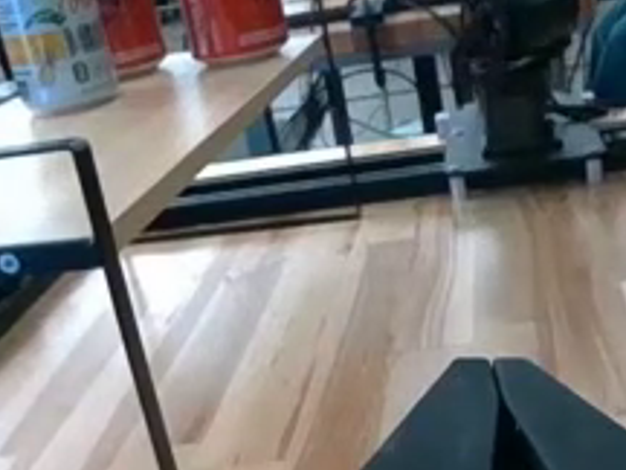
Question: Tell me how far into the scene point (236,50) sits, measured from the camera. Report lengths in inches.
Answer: 24.3 in

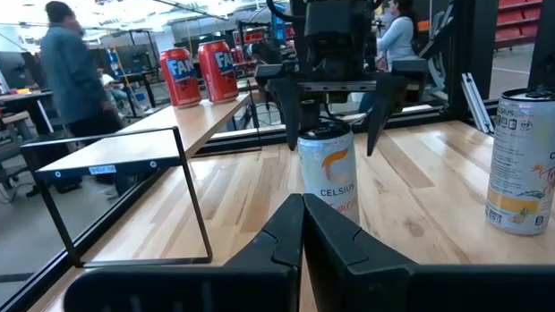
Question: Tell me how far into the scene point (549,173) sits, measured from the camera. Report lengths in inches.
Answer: 11.5 in

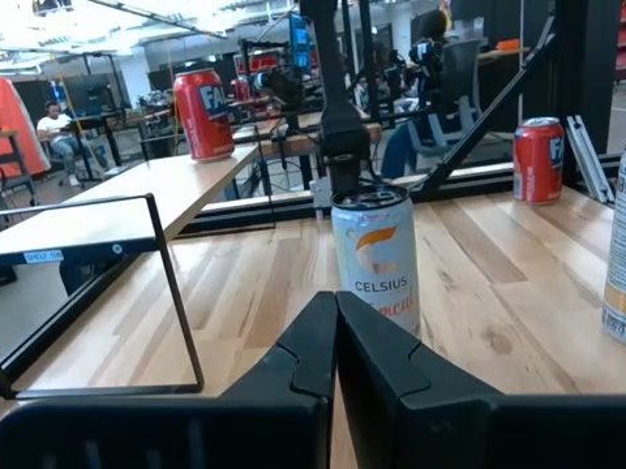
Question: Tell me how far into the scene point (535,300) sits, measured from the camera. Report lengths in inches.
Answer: 16.7 in

